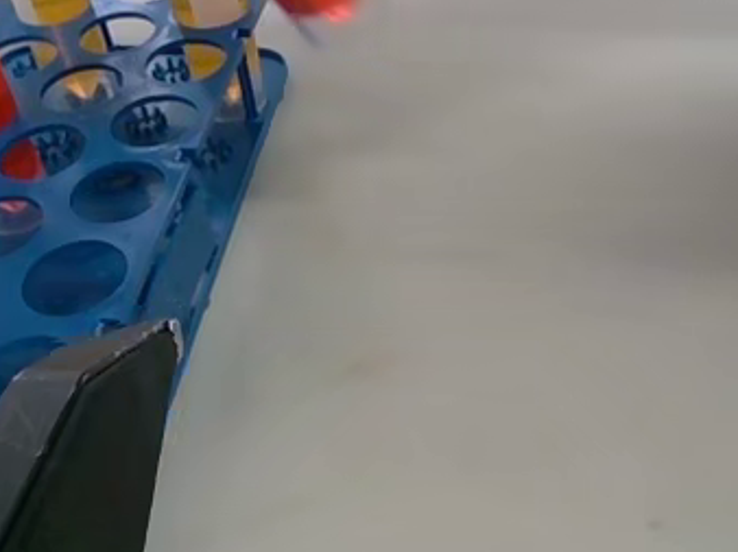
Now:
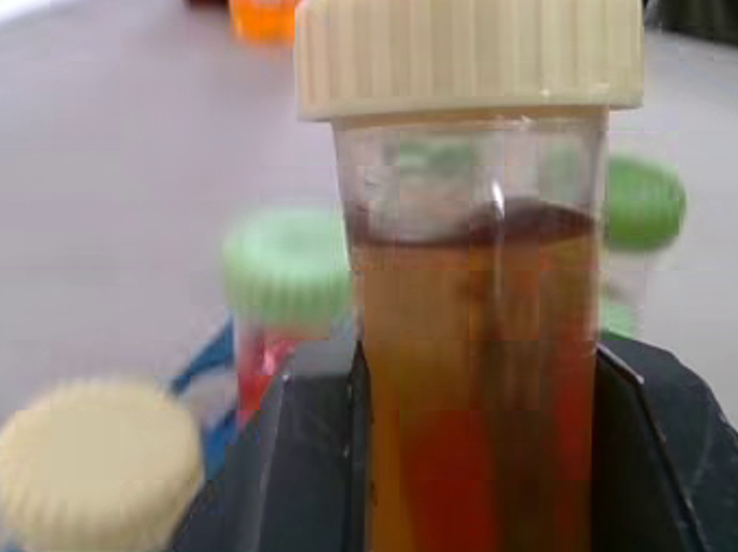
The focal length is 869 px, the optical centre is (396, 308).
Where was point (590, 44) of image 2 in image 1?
out of view
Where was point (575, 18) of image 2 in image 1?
out of view
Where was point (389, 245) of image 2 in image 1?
moved
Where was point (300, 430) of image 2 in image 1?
on the gripper
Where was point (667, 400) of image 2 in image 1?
on the gripper
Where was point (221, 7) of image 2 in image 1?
out of view
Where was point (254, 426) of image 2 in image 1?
on the gripper
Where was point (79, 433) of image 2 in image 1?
out of view
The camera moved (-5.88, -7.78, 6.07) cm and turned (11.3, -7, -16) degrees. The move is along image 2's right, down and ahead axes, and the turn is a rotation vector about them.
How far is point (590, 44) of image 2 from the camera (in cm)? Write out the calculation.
In image 1: out of view, so can't triangulate
Estimated depth: about 7.3 cm
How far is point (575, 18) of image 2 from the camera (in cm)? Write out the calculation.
In image 1: out of view, so can't triangulate
Estimated depth: about 7.3 cm
